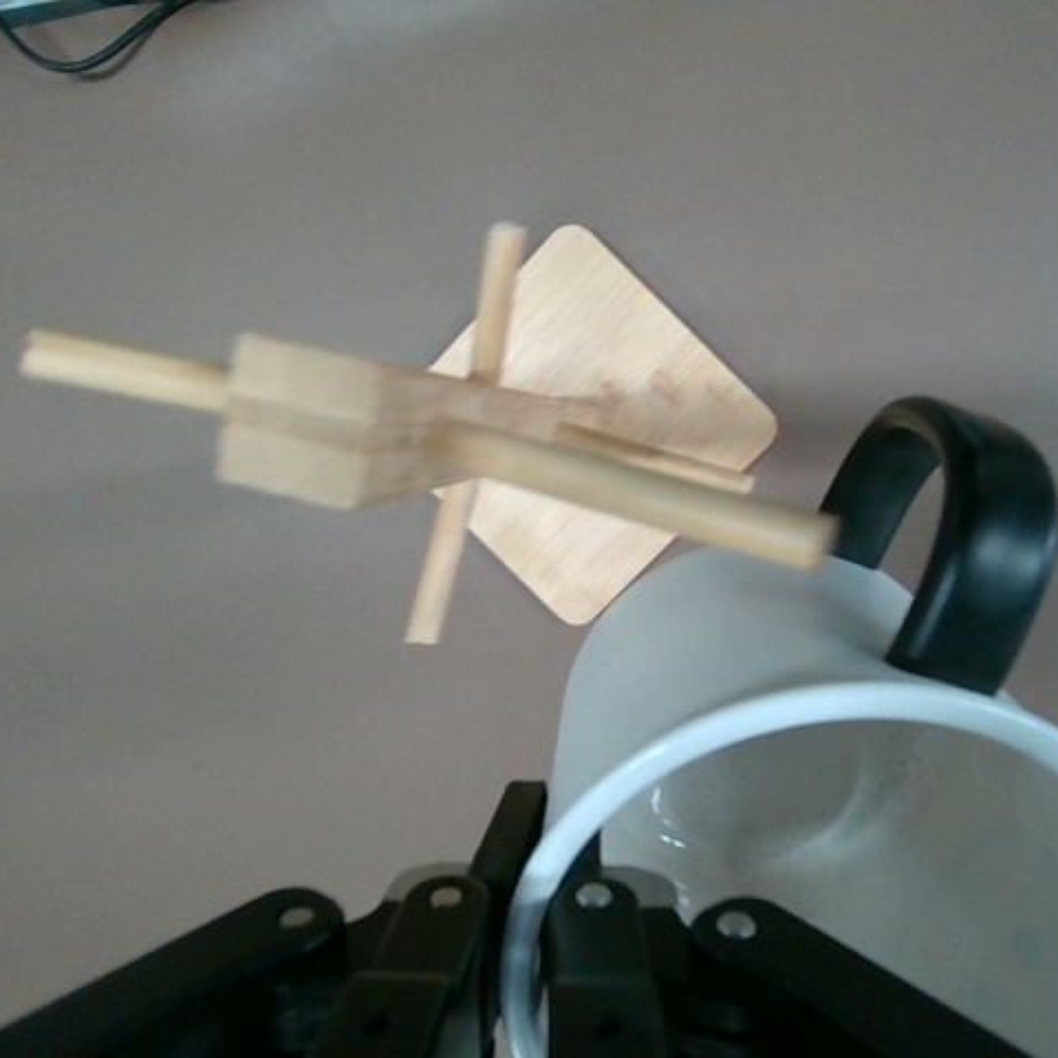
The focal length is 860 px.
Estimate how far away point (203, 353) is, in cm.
49.0
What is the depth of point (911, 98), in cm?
43.4
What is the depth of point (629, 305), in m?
0.453
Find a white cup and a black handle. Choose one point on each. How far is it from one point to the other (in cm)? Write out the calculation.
White cup: at (977, 832), depth ~ 16.2 cm
Black handle: at (968, 622), depth ~ 10.7 cm
Gap in the image plane ~ 5.2 cm
Depth gap = 16.2 - 10.7 = 5.5 cm
Straight-line distance = sqrt(gap in the image plane**2 + depth gap**2) = sqrt(5.2**2 + 5.5**2) = 7.6 cm
